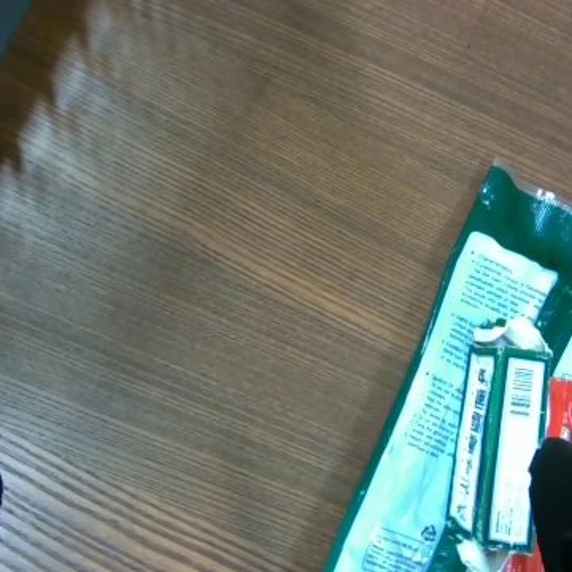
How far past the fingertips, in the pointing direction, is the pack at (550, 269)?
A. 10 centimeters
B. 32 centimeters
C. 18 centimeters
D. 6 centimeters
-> C
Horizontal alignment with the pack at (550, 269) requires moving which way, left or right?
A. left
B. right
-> B
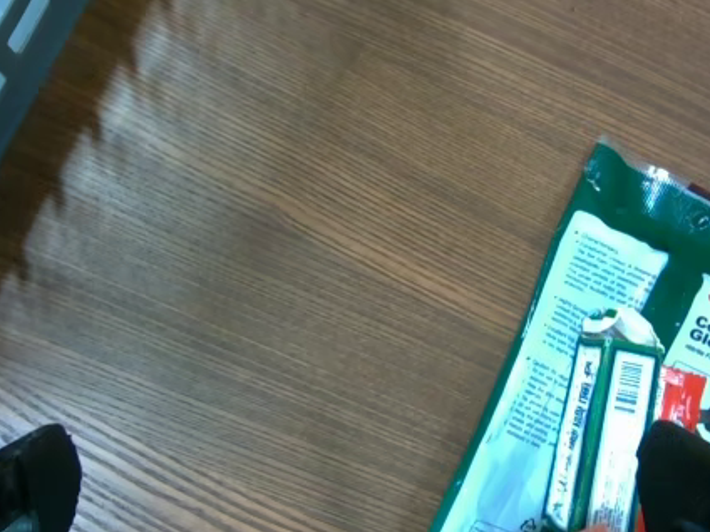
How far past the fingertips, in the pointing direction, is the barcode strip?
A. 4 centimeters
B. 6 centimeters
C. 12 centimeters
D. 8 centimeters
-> C
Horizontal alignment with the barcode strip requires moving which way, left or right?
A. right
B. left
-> A
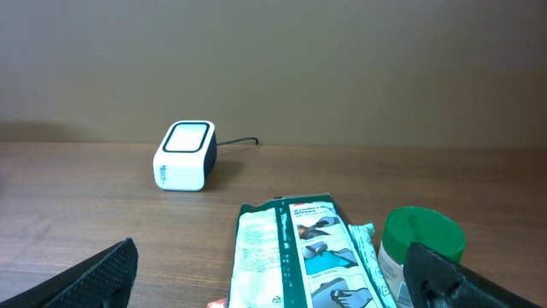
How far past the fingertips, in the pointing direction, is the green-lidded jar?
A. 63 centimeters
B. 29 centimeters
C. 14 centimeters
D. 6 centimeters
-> C
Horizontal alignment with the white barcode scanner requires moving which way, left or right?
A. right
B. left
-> B
